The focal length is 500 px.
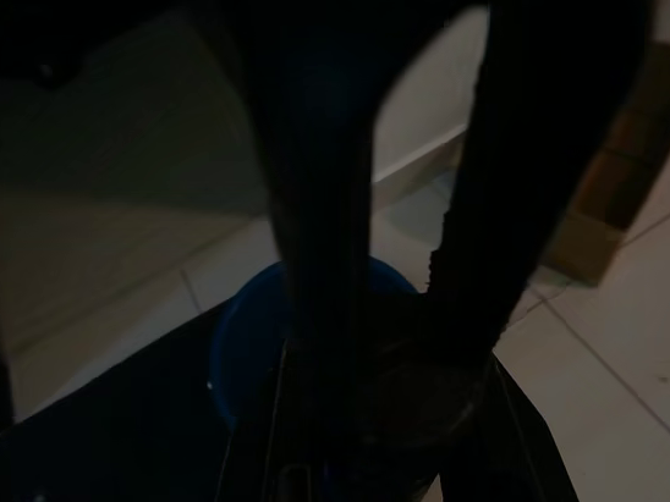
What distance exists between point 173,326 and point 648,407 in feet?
2.629

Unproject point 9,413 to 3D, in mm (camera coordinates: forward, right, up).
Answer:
(896, -593, -295)

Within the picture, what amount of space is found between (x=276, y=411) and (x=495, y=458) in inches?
1.19

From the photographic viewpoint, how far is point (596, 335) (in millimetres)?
810

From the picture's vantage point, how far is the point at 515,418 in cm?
6.9

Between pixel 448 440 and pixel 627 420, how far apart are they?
83.0 centimetres

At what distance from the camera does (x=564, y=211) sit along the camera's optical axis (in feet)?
0.166

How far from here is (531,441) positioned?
0.218 feet

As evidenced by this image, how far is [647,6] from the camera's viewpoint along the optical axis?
0.128 ft

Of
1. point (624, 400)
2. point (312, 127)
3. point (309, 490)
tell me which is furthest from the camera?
point (624, 400)

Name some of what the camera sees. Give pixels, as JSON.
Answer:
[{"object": "bucket", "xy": [246, 337]}]

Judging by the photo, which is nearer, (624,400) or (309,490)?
(309,490)

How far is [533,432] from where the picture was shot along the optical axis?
2.68 inches

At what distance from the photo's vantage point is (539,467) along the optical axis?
64 mm

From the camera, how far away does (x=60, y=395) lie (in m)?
0.901

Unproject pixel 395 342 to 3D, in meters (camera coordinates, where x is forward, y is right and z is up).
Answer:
(0.066, 0.008, -0.012)

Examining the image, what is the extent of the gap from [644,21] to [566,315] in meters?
0.885

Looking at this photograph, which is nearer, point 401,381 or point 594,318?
point 401,381
